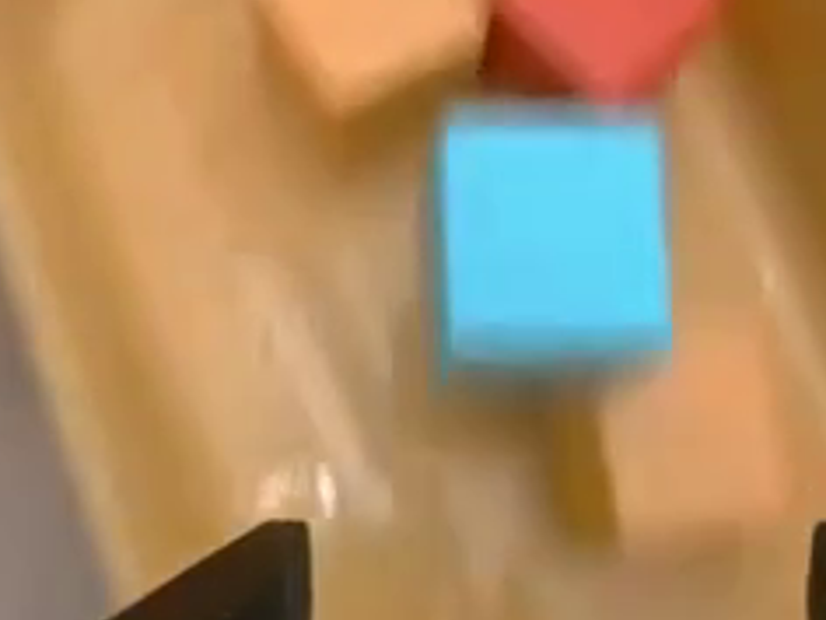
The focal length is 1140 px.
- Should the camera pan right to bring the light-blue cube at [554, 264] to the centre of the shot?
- yes
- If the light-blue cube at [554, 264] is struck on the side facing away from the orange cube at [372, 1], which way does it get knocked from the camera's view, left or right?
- left
